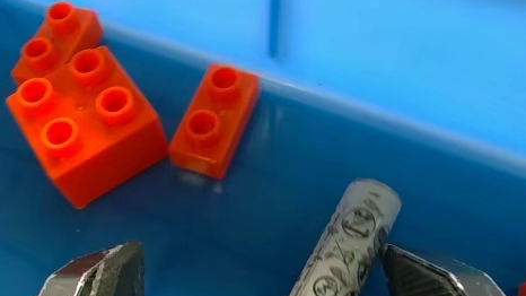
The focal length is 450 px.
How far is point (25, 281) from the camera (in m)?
0.117
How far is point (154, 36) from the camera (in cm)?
14.6
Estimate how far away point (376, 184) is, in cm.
10.6
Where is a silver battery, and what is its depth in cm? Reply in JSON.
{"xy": [332, 277], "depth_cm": 10.1}
